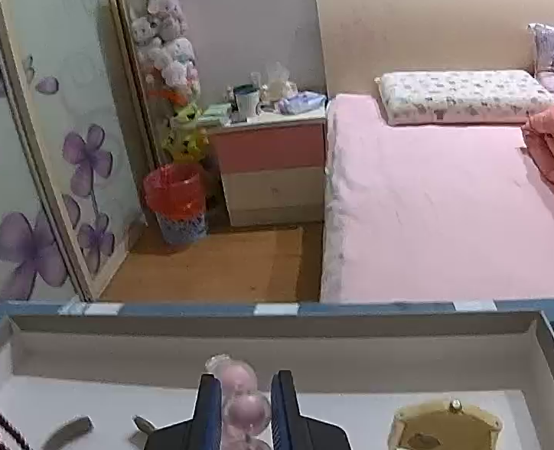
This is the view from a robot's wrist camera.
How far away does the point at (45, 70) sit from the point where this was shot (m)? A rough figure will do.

1.4

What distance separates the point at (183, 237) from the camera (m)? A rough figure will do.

2.0

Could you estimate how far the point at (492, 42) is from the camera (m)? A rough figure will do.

1.8

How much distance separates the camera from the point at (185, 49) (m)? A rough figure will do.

1.9

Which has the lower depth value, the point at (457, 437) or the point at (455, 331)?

point at (457, 437)

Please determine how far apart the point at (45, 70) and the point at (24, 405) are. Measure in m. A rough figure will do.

1.5

